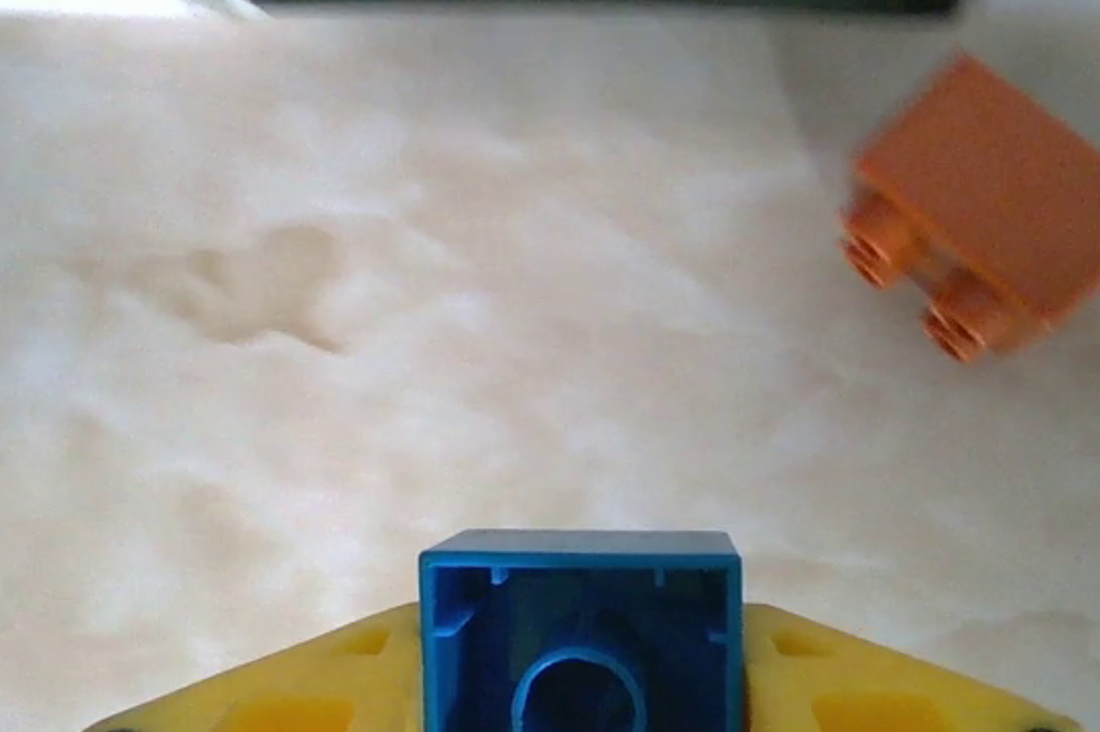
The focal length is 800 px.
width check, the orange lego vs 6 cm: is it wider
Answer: no
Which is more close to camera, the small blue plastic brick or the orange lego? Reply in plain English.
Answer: The small blue plastic brick is closer to the camera.
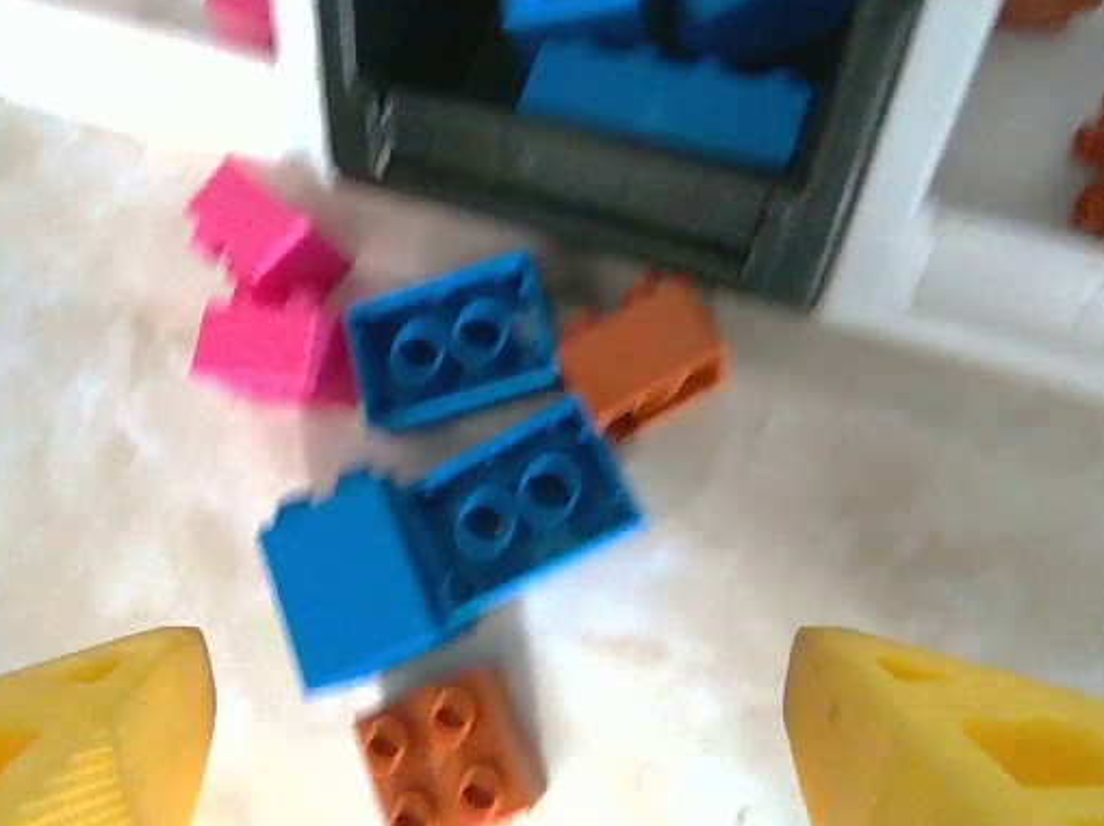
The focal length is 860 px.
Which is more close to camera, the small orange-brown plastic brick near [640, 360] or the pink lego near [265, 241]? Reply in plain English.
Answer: The small orange-brown plastic brick is closer to the camera.
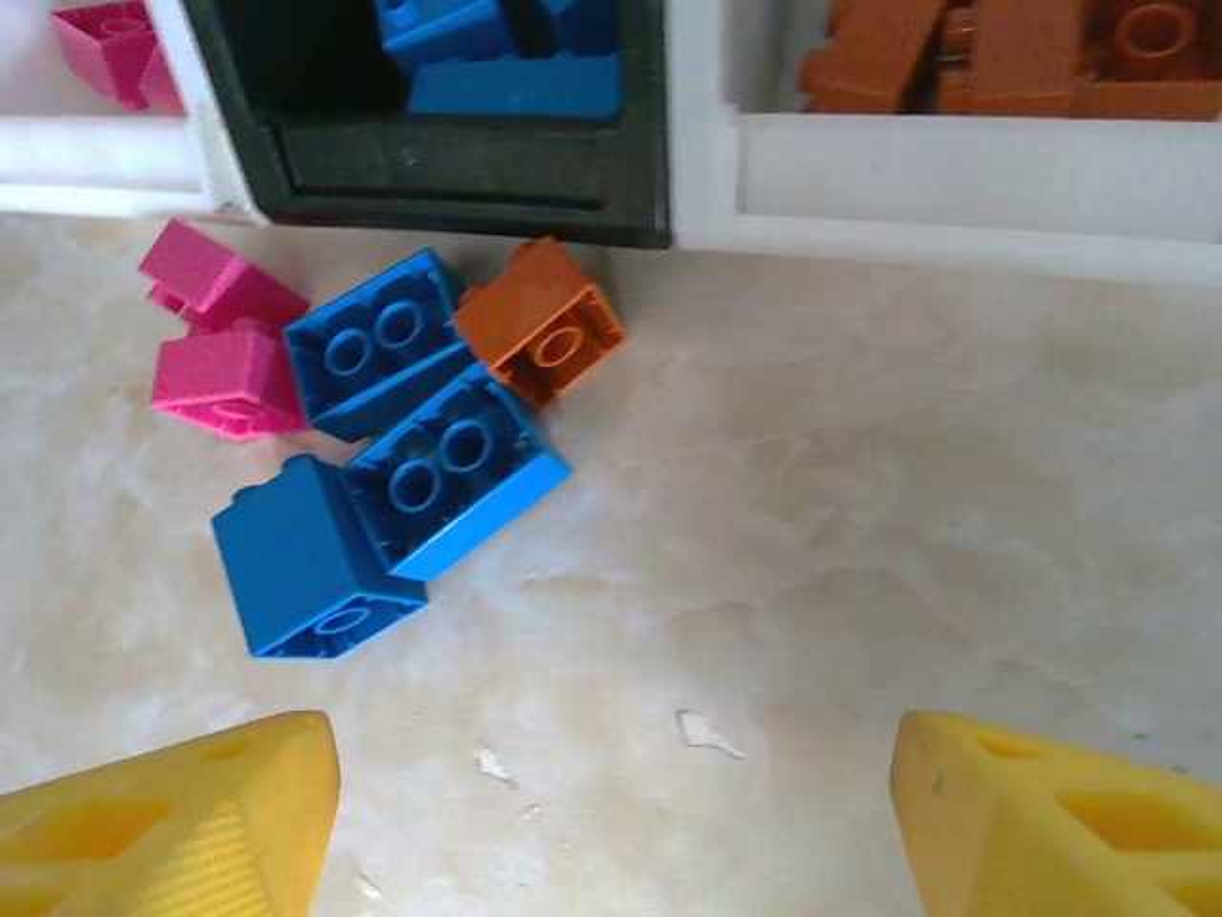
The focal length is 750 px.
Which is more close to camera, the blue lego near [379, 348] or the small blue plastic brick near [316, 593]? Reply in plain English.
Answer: The small blue plastic brick is closer to the camera.
